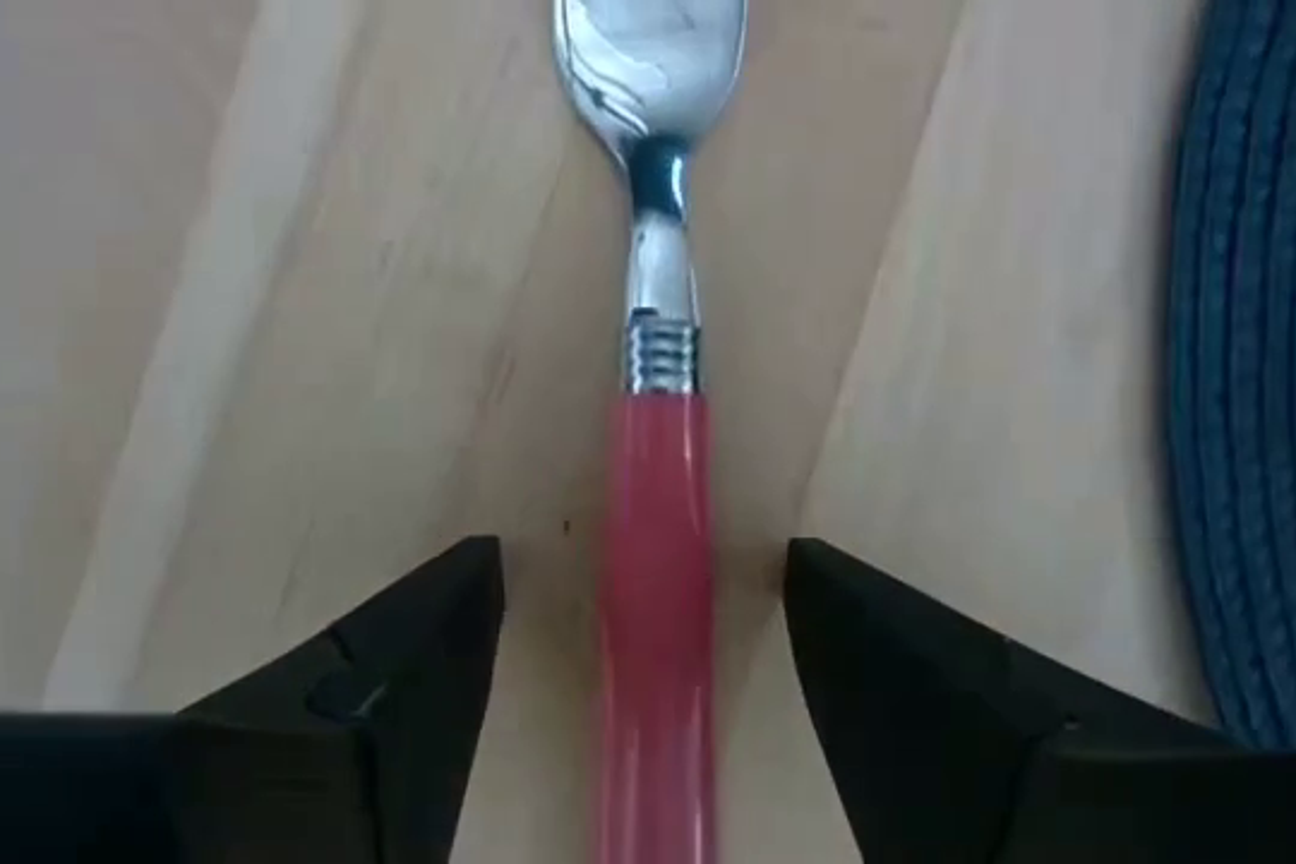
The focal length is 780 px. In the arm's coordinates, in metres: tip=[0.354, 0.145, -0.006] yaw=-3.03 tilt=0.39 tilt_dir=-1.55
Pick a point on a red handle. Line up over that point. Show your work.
Red handle: pixel (656, 589)
Going straight down, the gripper lands at: (635, 574)
Error right in the picture ≈ 0.002 m
Error up in the picture ≈ -0.002 m
Picture right, in the arm's axes = (cos(yaw), sin(yaw)) = (cos(-3.03), sin(-3.03)) = (-0.994, -0.111)
Picture up, in the arm's axes = (-sin(yaw), cos(yaw)) = (0.111, -0.994)
Move = error right × picture right + error up × picture up = 0.002 × (-0.994, -0.111) + (-0.002) × (0.111, -0.994) = (-0.002, 0.002) m
New position = tip + move = (0.354, 0.145) + (-0.002, 0.002) = (0.352, 0.147) m
Length of the move = √((-0.002)² + 0.002²) = 0.003 m
Lined up before the move (within 0.02 m)? 0.003 < 0.02, so yes
